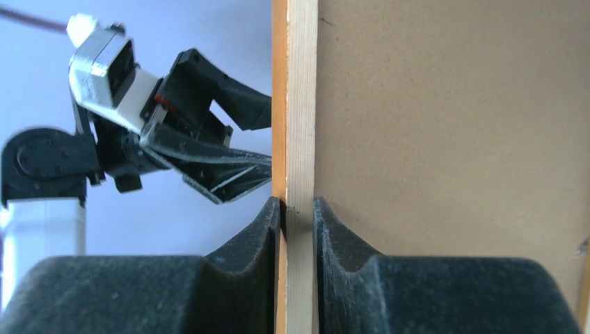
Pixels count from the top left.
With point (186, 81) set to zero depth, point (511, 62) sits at -0.117 meters.
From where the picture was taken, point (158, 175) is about 0.527 meters away.
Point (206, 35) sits 0.503 meters from the camera.
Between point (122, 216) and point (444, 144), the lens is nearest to point (444, 144).
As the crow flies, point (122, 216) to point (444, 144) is 0.520 meters.
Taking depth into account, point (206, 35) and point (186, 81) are 0.274 meters apart.
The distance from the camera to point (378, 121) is 0.153 meters.
